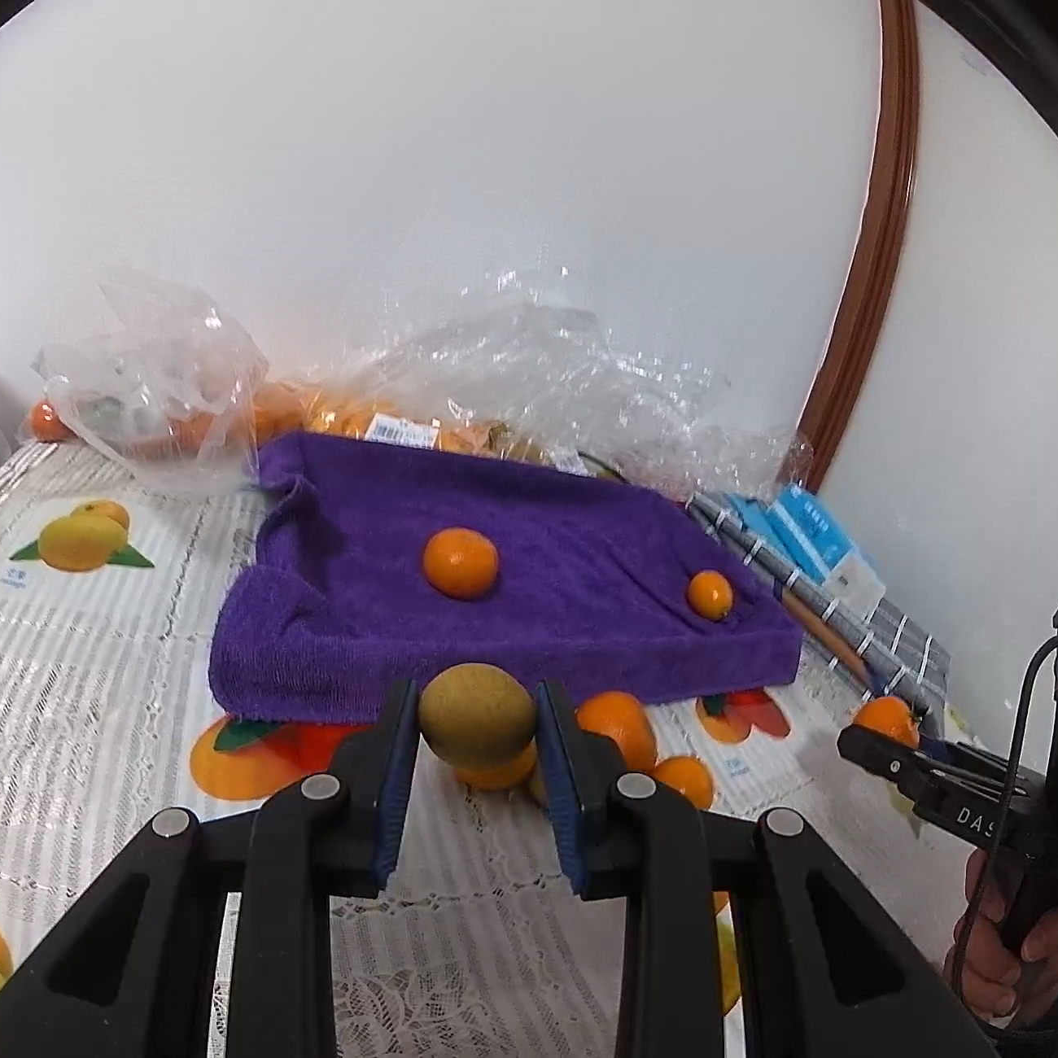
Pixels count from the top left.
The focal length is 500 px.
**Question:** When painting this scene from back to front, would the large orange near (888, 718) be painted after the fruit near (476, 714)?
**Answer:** no

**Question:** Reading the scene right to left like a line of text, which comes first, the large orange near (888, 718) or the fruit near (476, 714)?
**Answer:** the large orange

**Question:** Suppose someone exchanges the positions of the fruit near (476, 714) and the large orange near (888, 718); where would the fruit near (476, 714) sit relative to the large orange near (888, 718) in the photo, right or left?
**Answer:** right

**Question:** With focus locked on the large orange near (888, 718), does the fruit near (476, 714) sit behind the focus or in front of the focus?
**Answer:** in front of the focus

